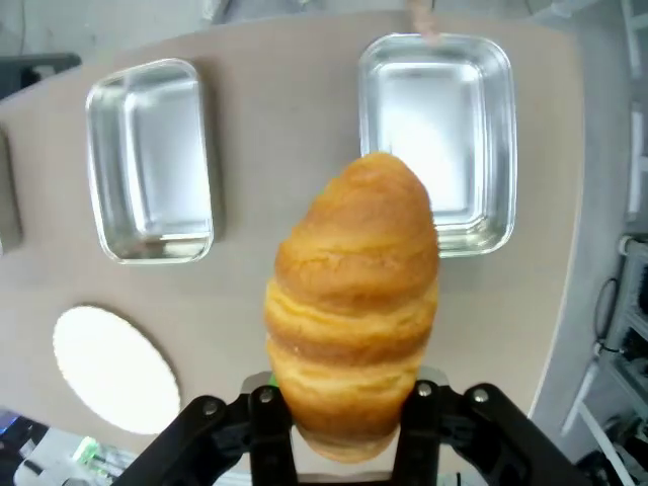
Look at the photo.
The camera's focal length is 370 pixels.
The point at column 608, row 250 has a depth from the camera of 118.0 centimeters.
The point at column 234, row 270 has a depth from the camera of 38.3 centimeters.
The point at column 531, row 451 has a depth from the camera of 7.4 centimeters.
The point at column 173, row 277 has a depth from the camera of 39.3 centimeters.
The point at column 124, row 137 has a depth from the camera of 33.8 centimeters.
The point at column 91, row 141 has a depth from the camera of 29.5 centimeters.
